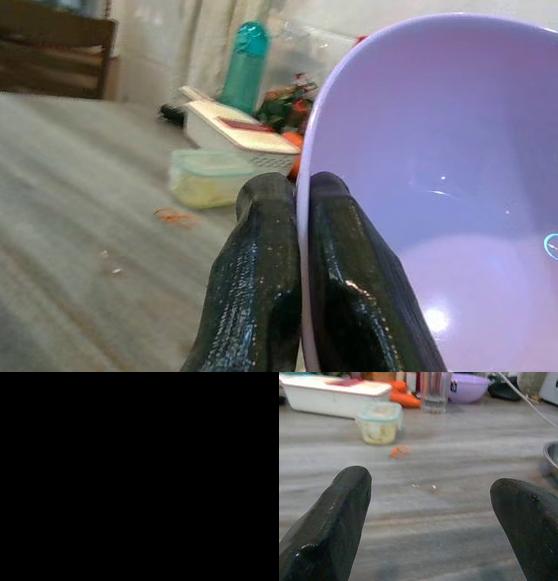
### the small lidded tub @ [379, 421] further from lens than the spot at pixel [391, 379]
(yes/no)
no

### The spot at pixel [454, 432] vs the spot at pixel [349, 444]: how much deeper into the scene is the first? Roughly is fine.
About 69 millimeters.

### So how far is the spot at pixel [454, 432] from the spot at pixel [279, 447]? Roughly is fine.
Looks like 289 millimeters.

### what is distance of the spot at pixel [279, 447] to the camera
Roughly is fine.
About 304 millimeters from the camera.

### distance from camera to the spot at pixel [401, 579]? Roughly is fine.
Around 153 millimeters.

